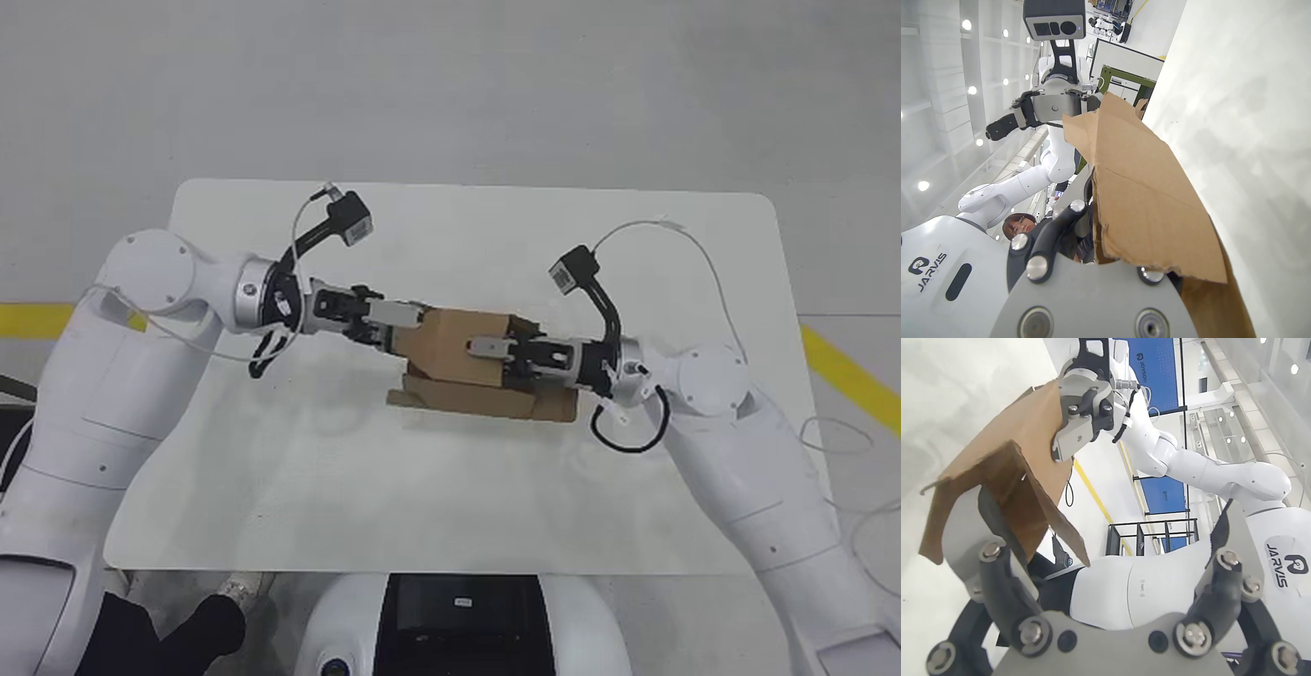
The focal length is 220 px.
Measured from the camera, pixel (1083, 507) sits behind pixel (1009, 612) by 206.3 cm.
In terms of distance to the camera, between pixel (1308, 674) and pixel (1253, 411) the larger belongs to pixel (1253, 411).
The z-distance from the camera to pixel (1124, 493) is 360.8 cm.
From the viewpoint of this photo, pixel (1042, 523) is 16.8 cm away.
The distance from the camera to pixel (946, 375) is 28.1 cm.
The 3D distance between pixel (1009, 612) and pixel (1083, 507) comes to 207.2 cm.
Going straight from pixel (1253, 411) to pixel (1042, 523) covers 598.7 cm.
